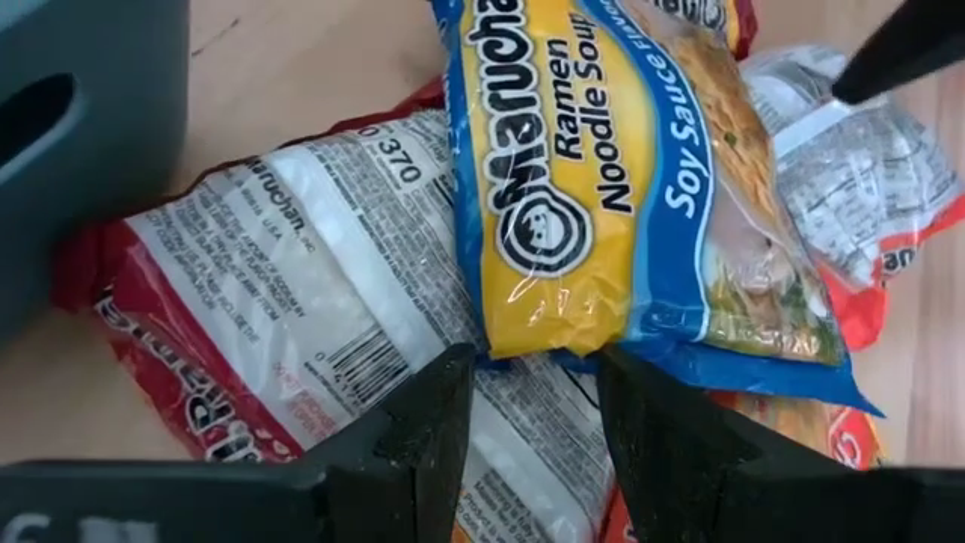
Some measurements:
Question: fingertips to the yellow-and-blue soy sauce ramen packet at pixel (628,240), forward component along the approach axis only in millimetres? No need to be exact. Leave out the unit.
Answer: 16

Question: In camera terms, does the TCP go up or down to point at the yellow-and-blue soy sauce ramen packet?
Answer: up

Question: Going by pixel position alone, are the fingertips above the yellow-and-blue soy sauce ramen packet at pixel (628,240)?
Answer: no

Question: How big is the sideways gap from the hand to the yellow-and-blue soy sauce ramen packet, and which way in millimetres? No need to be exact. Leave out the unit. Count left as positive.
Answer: -23

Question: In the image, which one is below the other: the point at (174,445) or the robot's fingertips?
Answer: the point at (174,445)

